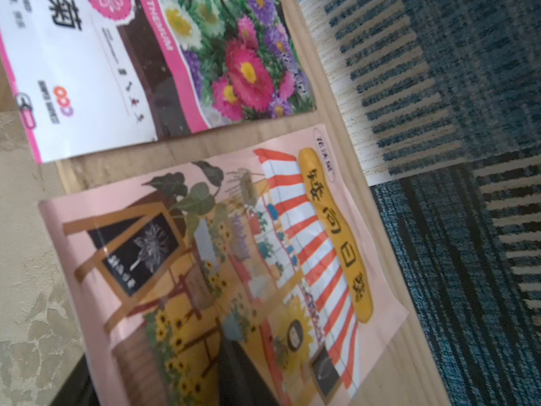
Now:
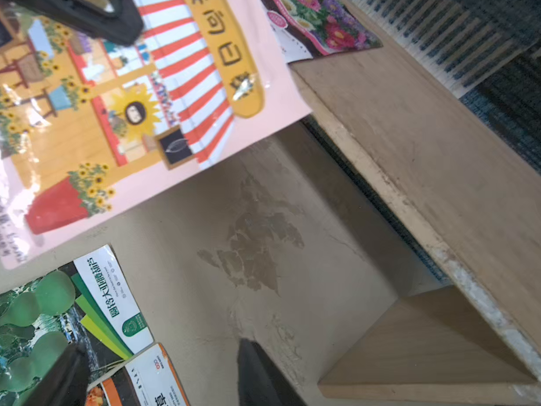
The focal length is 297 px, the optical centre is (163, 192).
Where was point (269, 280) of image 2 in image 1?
hidden
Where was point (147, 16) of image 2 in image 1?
moved
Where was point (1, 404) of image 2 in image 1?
out of view
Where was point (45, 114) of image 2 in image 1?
moved
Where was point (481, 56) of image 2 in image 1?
[422, 145]
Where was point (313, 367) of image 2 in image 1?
out of view
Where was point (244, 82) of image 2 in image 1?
moved
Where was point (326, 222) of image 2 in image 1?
hidden
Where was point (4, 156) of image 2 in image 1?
moved
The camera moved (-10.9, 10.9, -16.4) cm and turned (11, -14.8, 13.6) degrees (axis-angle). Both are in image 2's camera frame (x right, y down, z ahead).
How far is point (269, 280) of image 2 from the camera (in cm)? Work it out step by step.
Match in image 1: hidden, so can't triangulate
Estimated depth ~ 40.2 cm
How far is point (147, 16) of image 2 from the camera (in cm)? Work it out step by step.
Match in image 1: it moved, so can't triangulate
Estimated depth ~ 15.0 cm
